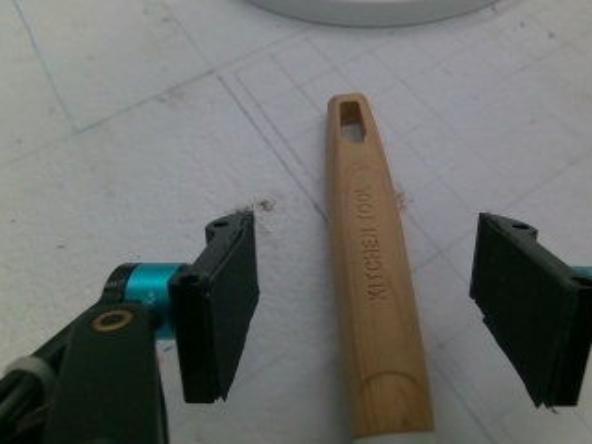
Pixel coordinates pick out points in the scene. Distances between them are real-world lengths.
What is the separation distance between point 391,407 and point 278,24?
7.10 inches

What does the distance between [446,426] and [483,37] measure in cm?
17.0

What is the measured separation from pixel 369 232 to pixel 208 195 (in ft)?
0.219

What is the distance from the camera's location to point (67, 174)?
16.8 cm

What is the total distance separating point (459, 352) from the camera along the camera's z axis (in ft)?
0.396

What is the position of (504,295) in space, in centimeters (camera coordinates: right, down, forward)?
(4.5, 1.6, 8.4)

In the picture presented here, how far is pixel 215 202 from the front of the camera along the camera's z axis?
15.5 cm

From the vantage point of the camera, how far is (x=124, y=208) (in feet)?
0.519

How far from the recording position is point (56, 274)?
148 mm

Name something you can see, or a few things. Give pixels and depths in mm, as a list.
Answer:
- wooden handle (376, 269): 118 mm

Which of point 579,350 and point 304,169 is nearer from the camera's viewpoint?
point 579,350

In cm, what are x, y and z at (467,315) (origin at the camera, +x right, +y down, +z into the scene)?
(5.5, 3.0, 12.5)

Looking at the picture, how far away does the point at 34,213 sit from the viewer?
16.1cm

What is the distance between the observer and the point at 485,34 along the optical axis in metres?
0.186

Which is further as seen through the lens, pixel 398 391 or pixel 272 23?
pixel 272 23

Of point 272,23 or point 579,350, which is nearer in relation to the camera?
point 579,350

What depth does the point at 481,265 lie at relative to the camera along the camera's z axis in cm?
9.4

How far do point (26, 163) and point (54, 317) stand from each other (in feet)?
0.234
